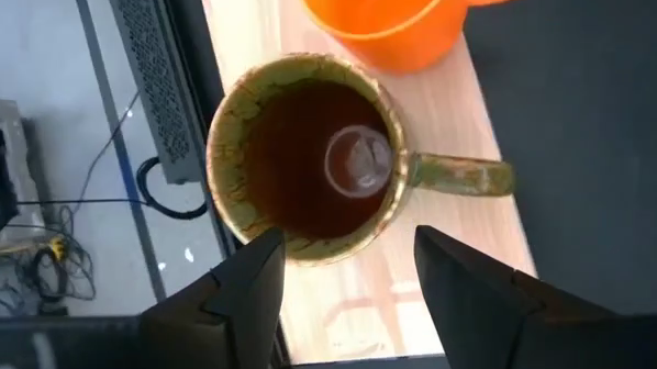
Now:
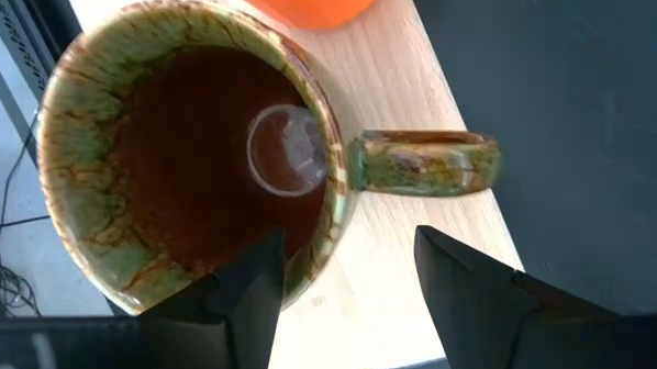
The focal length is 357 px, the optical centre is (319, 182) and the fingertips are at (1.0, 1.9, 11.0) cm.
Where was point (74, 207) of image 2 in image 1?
[220, 172]
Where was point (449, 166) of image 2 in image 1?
[475, 176]
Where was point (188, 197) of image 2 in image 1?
[284, 183]
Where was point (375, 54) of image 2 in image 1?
[435, 95]
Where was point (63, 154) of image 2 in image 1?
[222, 137]
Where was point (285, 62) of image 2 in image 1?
[377, 97]
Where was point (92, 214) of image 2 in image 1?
[229, 180]
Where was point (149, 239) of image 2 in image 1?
[259, 205]
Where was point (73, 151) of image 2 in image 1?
[228, 136]
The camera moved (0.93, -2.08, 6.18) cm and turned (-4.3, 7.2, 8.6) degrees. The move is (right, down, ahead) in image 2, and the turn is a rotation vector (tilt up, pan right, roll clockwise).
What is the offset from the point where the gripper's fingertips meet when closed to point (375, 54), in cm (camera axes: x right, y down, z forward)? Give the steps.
Match in image 1: (435, 95)
Lens distortion: small
With the camera's turn undone = (435, 95) rotated by (4.3, -7.2, -8.6) degrees = (373, 56)
Parallax in x = 373 - 375 = -2 px, too small to triangulate
Depth ≈ 19.6 cm
Right of the camera = (x - centre x) × depth / focal length = (375 - 319) × 19.6 / 357 = 3.1 cm
Down from the camera = (y - centre y) × depth / focal length = (54 - 182) × 19.6 / 357 = -7.0 cm
Offset = (right, down, depth) - fingertips = (3.1, -7.0, 19.6) - (1.0, 1.9, 11.0) = (2.1, -8.9, 8.6) cm
Between the fingers? no
